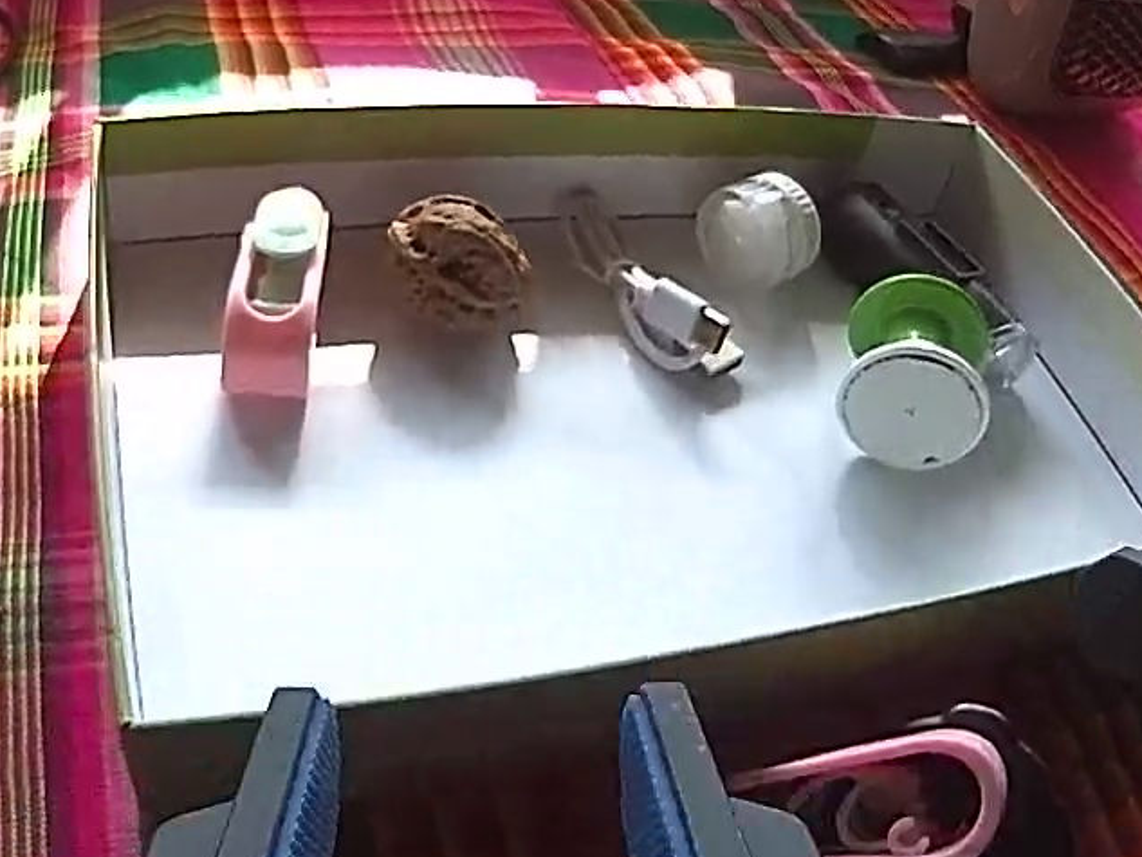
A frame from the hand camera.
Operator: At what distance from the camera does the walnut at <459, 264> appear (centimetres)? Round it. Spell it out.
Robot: twenty-three centimetres
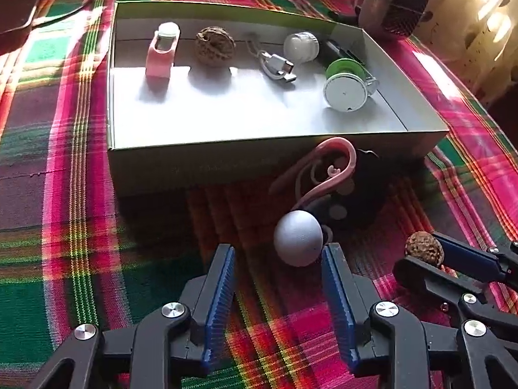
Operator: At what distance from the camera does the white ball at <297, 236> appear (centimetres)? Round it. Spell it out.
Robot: thirteen centimetres
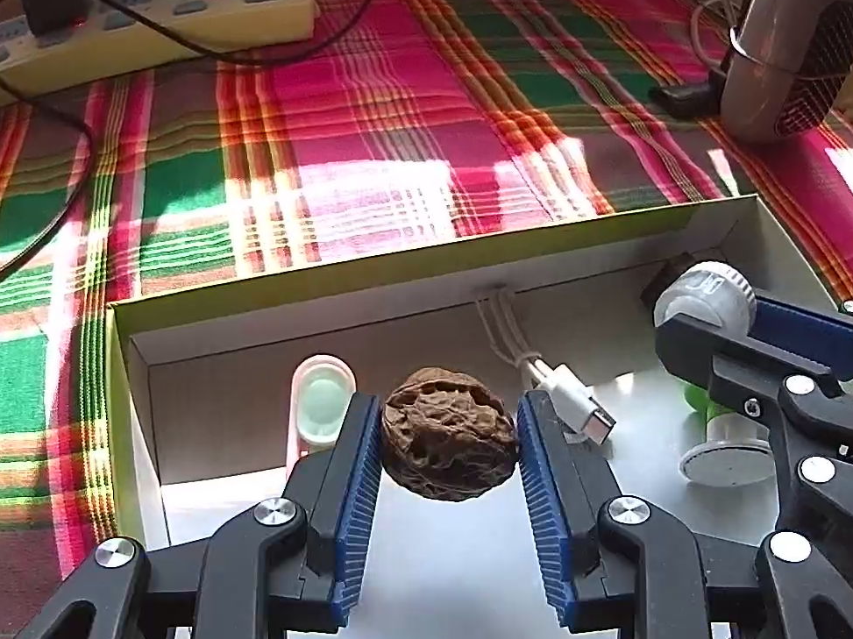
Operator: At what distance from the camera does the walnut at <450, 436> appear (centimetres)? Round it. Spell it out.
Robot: ten centimetres
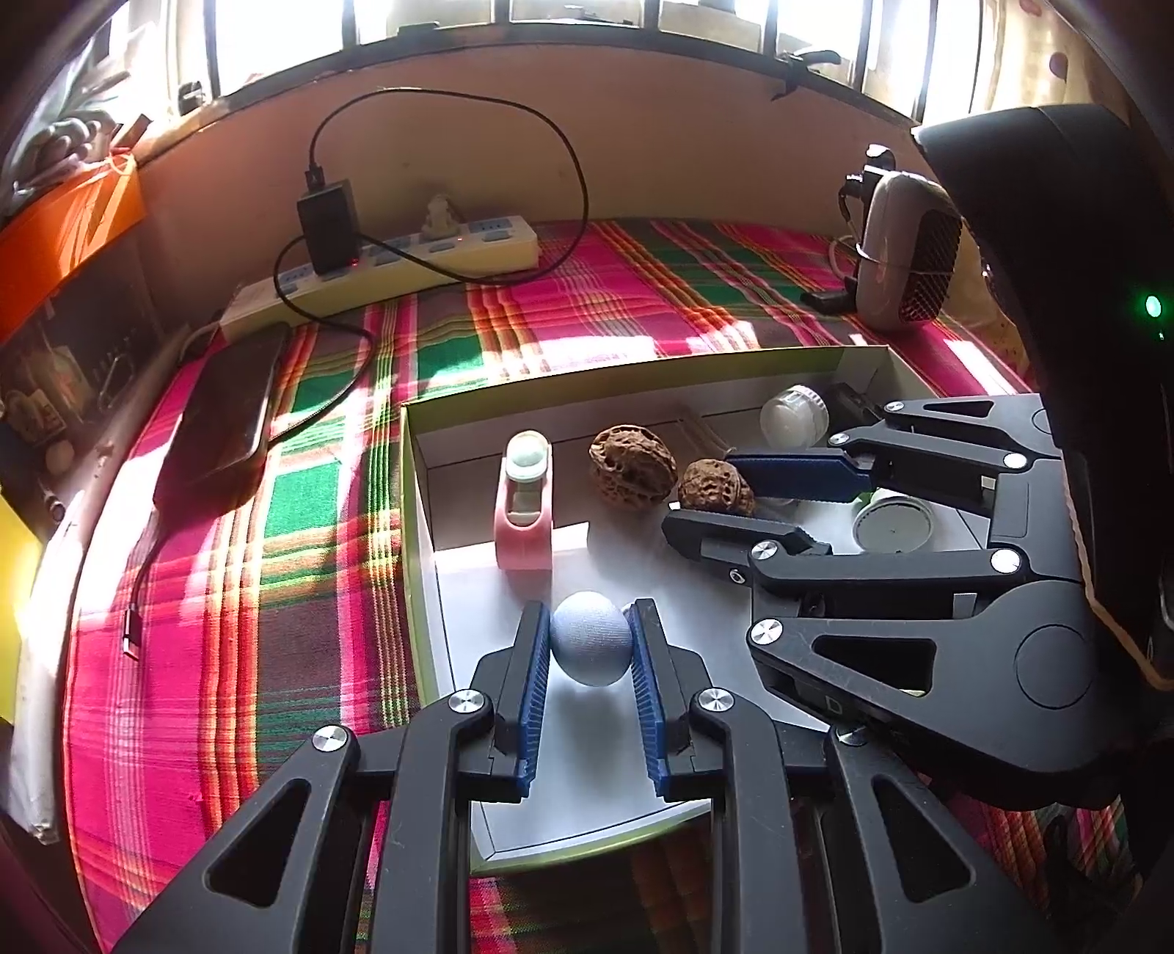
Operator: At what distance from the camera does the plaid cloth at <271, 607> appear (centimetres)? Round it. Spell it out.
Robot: fourteen centimetres
